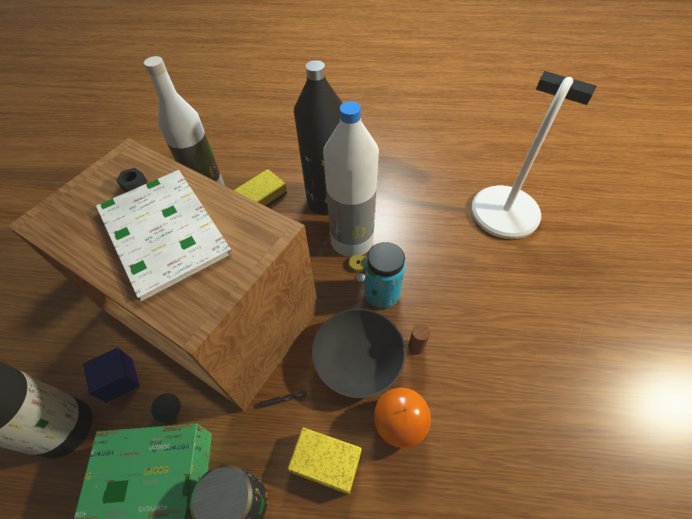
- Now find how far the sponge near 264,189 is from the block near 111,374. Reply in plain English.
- 17.8 inches
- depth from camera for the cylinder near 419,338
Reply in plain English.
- The cylinder near 419,338 sits about 25.3 inches away.
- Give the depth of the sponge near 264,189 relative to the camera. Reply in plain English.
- About 34.5 inches.
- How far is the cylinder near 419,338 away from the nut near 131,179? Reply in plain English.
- Best guess: 19.5 inches.
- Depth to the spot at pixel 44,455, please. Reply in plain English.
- Maybe 23.3 inches.
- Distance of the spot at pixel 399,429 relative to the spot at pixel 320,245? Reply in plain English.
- Straight line: 15.6 inches.
